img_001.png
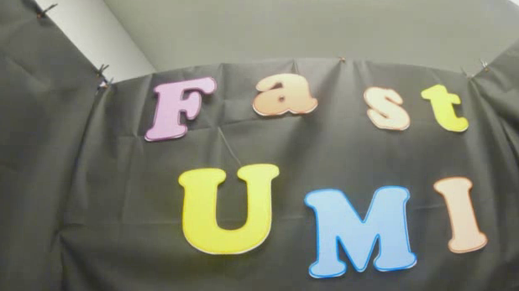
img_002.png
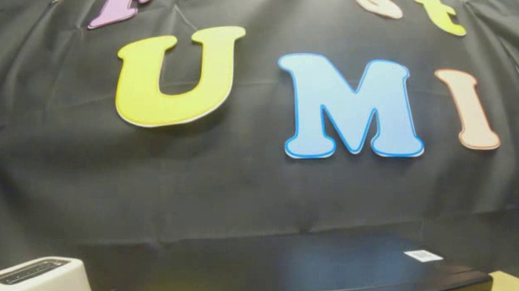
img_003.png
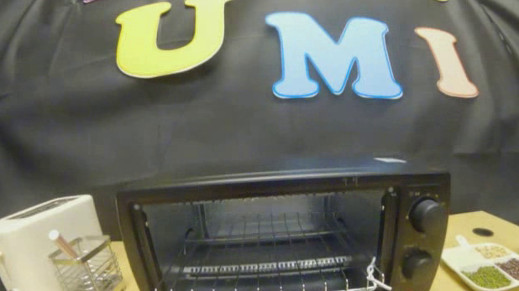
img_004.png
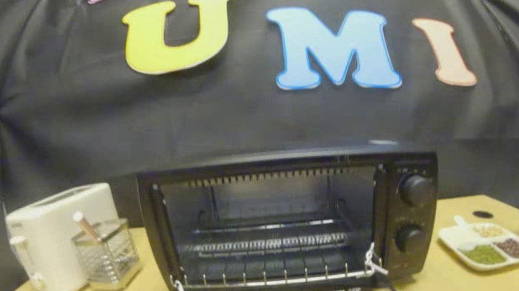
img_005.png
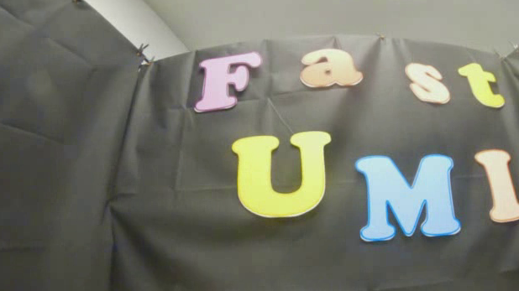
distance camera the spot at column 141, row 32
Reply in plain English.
The spot at column 141, row 32 has a depth from the camera of 2.11 metres.
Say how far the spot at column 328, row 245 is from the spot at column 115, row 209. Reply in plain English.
The direct distance between the spot at column 328, row 245 and the spot at column 115, row 209 works out to 0.83 metres.
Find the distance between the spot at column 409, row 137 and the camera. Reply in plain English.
The distance from the camera to the spot at column 409, row 137 is 0.92 metres.
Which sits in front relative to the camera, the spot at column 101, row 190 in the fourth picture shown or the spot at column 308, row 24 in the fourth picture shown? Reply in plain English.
Of the two, the spot at column 101, row 190 in the fourth picture shown and the spot at column 308, row 24 in the fourth picture shown, the one nearest the camera is the spot at column 101, row 190 in the fourth picture shown.
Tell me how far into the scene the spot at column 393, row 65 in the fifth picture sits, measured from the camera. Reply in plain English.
The camera sees the spot at column 393, row 65 in the fifth picture at a depth of 1.14 metres.
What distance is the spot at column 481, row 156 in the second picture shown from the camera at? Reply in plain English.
Along the camera's viewing axis, the spot at column 481, row 156 in the second picture shown is 0.60 metres out.
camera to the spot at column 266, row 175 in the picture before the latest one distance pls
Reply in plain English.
The range from the camera to the spot at column 266, row 175 in the picture before the latest one is 0.29 metres.
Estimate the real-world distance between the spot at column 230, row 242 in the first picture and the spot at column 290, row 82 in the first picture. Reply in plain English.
The distance of the spot at column 230, row 242 in the first picture from the spot at column 290, row 82 in the first picture is about 0.86 metres.
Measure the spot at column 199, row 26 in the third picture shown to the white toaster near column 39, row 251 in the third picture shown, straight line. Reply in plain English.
The distance separating the spot at column 199, row 26 in the third picture shown and the white toaster near column 39, row 251 in the third picture shown is roughly 0.72 metres.
